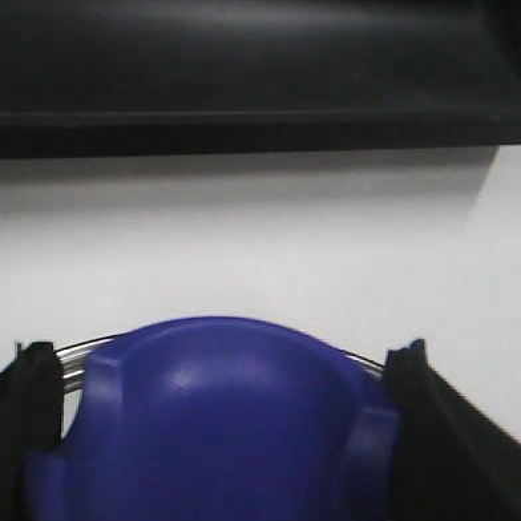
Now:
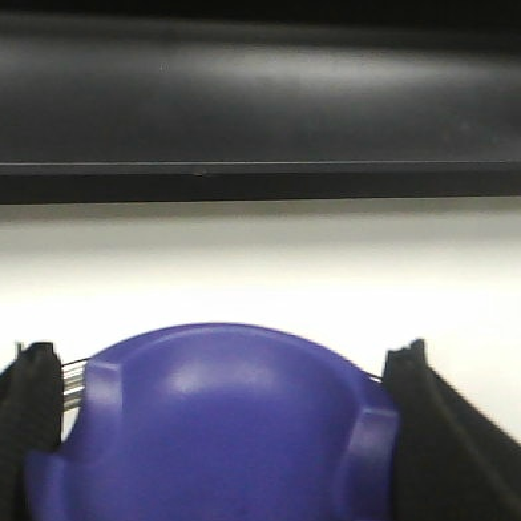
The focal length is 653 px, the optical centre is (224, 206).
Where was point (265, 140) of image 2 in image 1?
[143, 90]
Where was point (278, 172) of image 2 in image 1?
[157, 124]
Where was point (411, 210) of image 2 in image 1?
[309, 167]
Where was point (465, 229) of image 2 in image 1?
[364, 185]
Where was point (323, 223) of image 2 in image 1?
[217, 183]
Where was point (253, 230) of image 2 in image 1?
[141, 192]
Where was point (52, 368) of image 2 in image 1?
on the gripper
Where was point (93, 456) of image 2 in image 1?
on the gripper
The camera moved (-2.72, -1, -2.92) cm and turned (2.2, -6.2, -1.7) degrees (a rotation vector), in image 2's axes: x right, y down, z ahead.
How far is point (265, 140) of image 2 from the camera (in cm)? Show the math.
Match in image 1: (143, 90)
Lens distortion: small
With the camera's turn undone = (143, 90) rotated by (-2.2, 6.2, 1.7) degrees = (217, 115)
Shift in x = 217 - 265 = -48 px
Pixels from centre = 217 - 224 = -7 px
Depth = (focal length · move right - pixels from centre · move ahead) / shift = (653 · (-2.72) - (-7) · (-2.92)) / (-48) = (-1776.16 - 20.44) / (-48) = -1796.6 / (-48) = 37.4 cm
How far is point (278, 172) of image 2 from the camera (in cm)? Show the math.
Match in image 1: (157, 124)
Lens distortion: small
With the camera's turn undone = (157, 124) rotated by (-2.2, 6.2, 1.7) degrees = (230, 149)
Shift in x = 230 - 278 = -48 px
Pixels from centre = 230 - 224 = 6 px
Depth = (focal length · move right - pixels from centre · move ahead) / shift = (653 · (-2.72) - 6 · (-2.92)) / (-48) = (-1776.16 - (-17.52)) / (-48) = -1758.64 / (-48) = 36.6 cm
